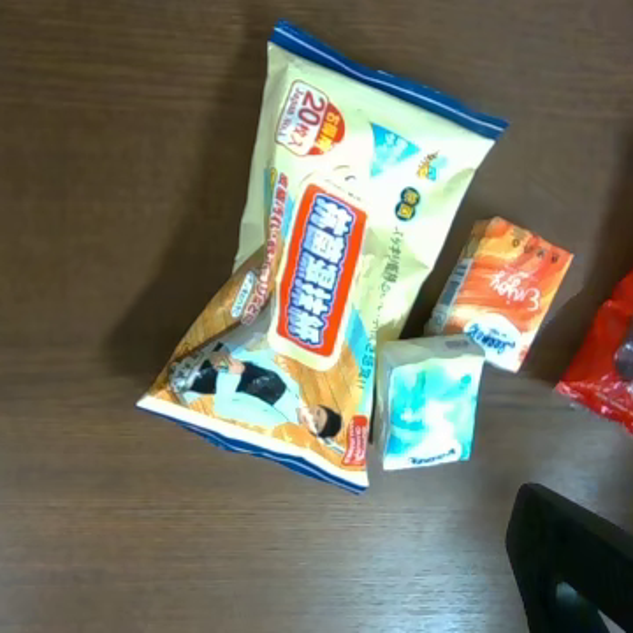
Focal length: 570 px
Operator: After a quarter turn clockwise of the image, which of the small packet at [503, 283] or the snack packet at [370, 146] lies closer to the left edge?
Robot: The small packet.
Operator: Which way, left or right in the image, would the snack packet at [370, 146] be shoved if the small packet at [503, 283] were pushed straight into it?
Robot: Left.
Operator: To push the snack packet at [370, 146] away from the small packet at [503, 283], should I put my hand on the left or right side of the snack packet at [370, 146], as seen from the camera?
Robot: Right.
